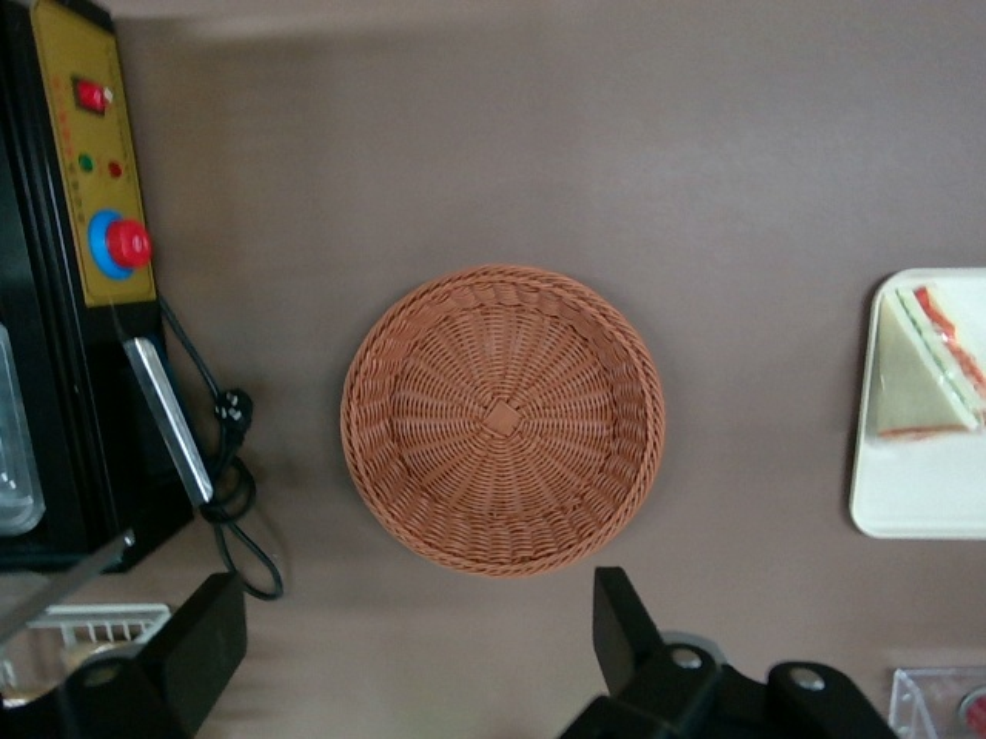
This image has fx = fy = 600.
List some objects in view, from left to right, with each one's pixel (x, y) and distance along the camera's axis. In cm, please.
1. clear plastic box: [22, 507], 49.0 cm
2. white plastic basket: [57, 641], 67.0 cm
3. brown wicker basket: [506, 421], 58.5 cm
4. sandwich: [929, 377], 56.8 cm

